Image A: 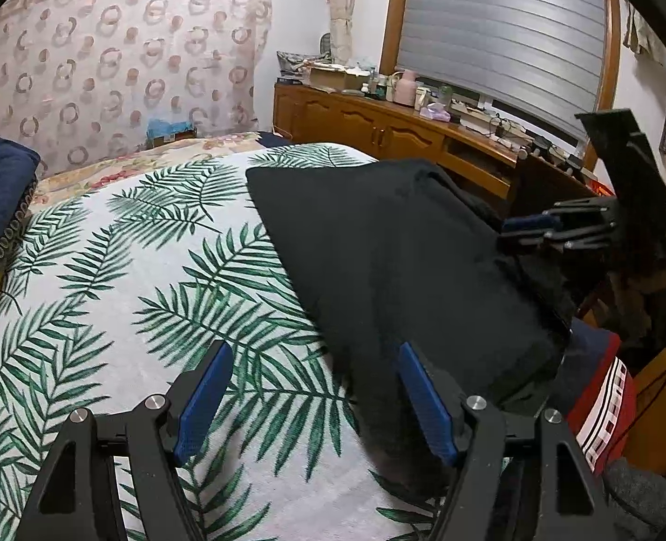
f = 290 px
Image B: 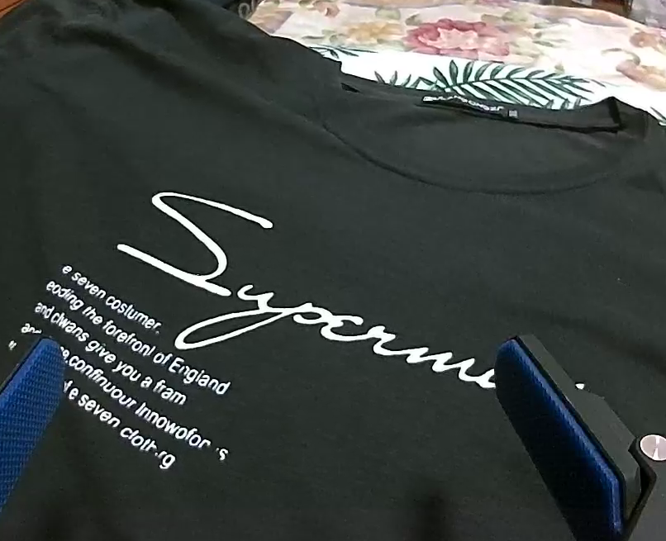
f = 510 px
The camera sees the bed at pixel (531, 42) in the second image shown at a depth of 103.5 cm.
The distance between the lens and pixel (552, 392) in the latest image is 9.5 cm.
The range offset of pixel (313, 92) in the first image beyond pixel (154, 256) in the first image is 138.2 cm.
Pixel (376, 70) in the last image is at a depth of 40.5 cm.
